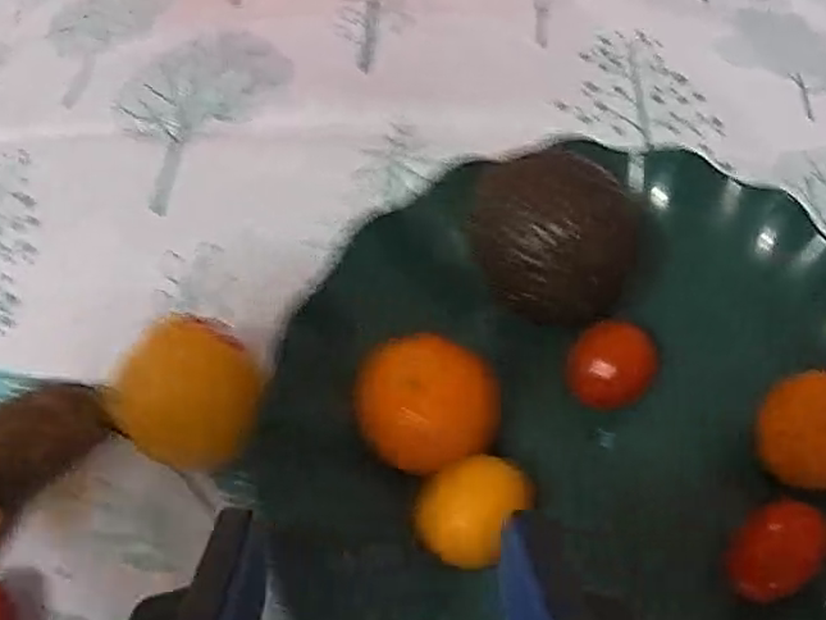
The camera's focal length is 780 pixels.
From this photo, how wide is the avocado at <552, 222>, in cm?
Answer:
About 6cm.
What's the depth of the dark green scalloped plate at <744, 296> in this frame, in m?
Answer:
The dark green scalloped plate at <744, 296> sits about 0.28m away.
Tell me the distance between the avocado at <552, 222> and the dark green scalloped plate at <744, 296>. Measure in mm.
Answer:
About 90mm, straight-line.
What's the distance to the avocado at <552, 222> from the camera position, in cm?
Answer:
The avocado at <552, 222> sits about 25cm away.
